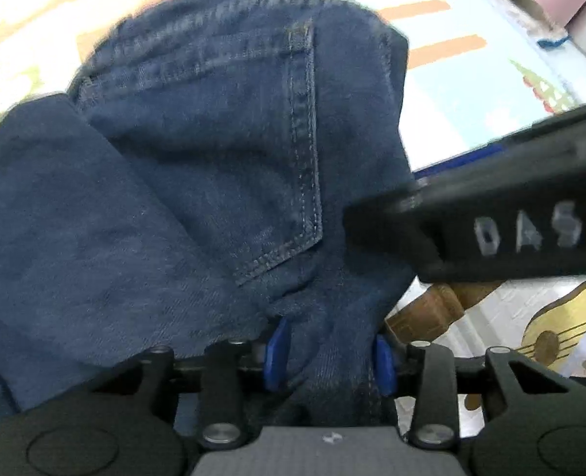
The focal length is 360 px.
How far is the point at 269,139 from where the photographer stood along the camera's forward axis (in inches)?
5.89

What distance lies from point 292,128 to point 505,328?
20.0 cm

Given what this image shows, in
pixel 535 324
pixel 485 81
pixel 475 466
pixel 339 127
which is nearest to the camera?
pixel 475 466

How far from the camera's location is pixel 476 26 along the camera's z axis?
0.312 metres

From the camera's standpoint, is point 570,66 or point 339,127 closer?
point 339,127

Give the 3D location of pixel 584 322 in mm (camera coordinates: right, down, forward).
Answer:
(235, 73, 220)

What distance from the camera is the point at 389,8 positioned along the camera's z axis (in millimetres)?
303

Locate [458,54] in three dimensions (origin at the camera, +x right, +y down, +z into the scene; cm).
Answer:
(15.7, -17.9, 29.3)

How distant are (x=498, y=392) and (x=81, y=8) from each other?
431 mm

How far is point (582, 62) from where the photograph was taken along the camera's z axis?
33.5 cm

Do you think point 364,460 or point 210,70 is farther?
point 210,70

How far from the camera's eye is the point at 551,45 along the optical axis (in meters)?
0.327

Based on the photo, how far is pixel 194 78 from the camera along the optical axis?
0.153 m

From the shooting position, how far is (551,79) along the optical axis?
0.991 feet

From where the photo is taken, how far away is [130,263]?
128 mm

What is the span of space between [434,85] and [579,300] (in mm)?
226

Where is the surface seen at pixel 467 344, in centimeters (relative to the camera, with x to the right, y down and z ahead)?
(11.5, 7.2, 21.4)

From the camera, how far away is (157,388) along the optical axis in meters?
0.070

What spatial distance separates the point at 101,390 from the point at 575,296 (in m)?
0.318

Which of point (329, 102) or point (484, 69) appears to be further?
point (484, 69)

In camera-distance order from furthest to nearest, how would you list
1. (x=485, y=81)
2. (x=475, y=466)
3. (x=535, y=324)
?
1. (x=485, y=81)
2. (x=535, y=324)
3. (x=475, y=466)

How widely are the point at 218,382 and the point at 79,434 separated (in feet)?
0.110

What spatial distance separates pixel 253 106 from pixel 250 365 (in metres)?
0.109
